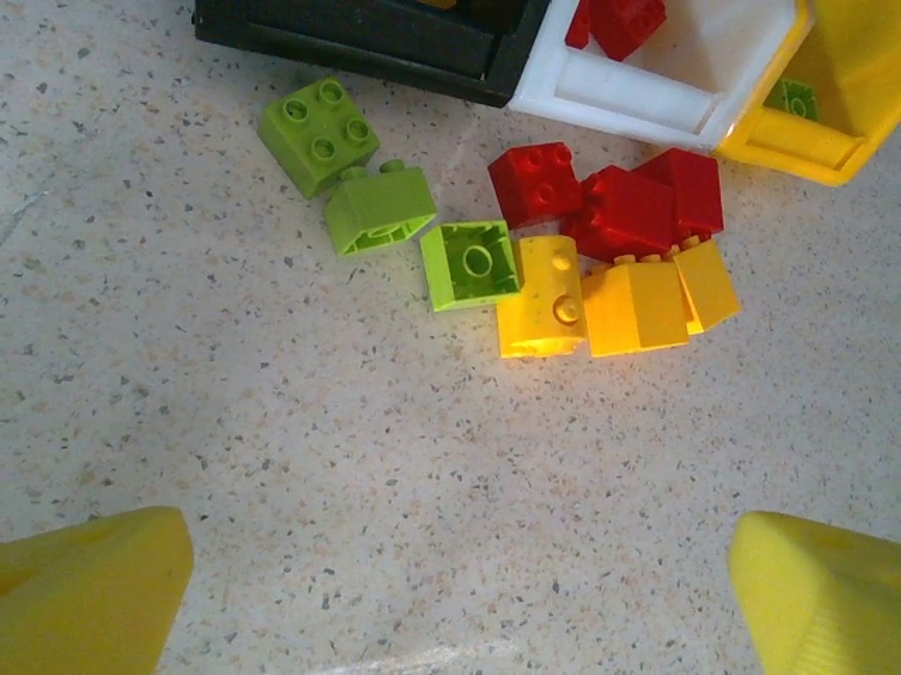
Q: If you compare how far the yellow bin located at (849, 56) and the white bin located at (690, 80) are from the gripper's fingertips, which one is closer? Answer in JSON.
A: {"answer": "white bin"}
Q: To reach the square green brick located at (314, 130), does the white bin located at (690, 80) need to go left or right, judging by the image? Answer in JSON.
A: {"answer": "left"}
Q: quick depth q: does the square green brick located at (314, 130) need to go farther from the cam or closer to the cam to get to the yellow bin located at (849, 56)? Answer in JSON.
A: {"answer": "farther"}
